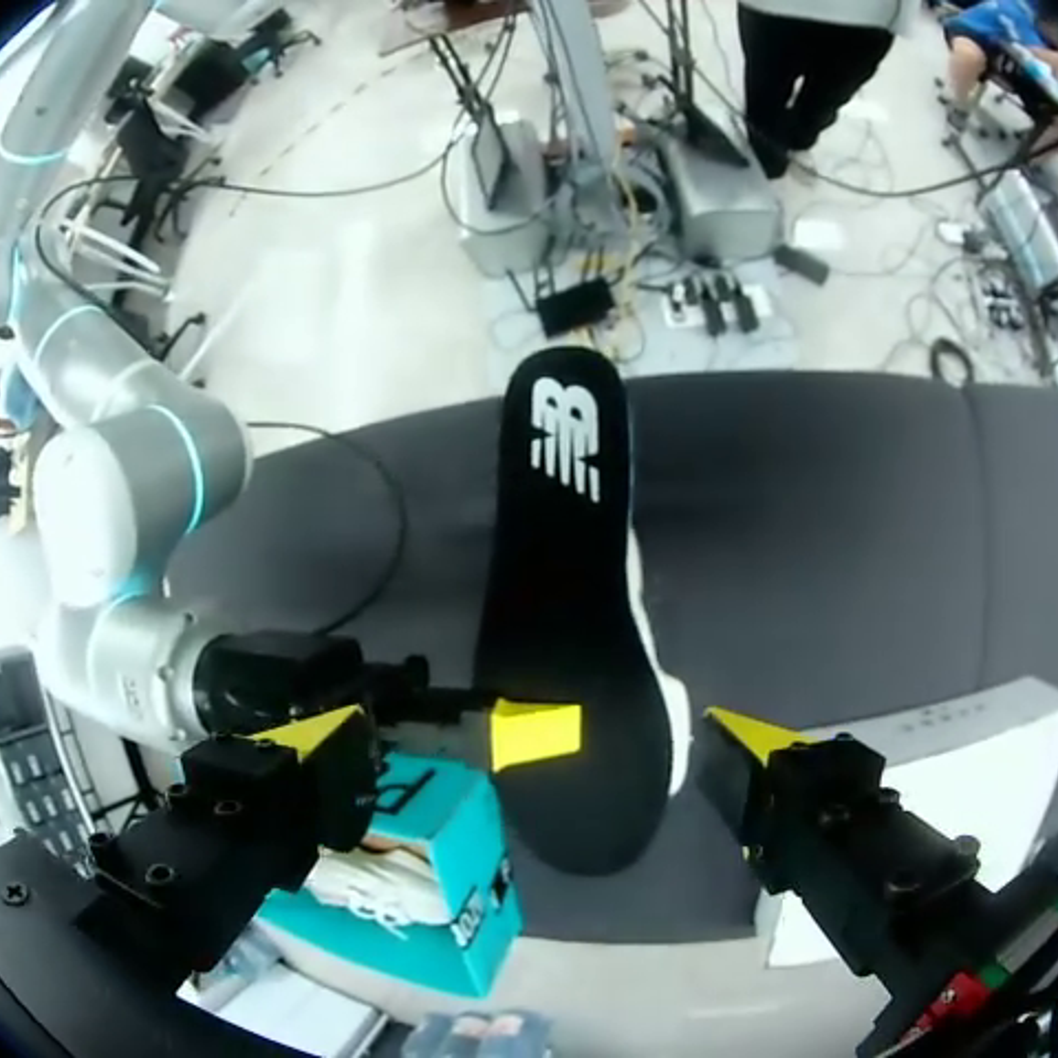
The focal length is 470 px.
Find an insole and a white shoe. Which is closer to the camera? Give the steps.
Insole: pixel (558, 640), depth ≈ 19.5 cm
White shoe: pixel (391, 891), depth ≈ 45.1 cm
Compare the depths: 19.5 < 45.1
Closer: insole
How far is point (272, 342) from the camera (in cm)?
147.6
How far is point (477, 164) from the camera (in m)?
0.881
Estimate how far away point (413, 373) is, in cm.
130.6
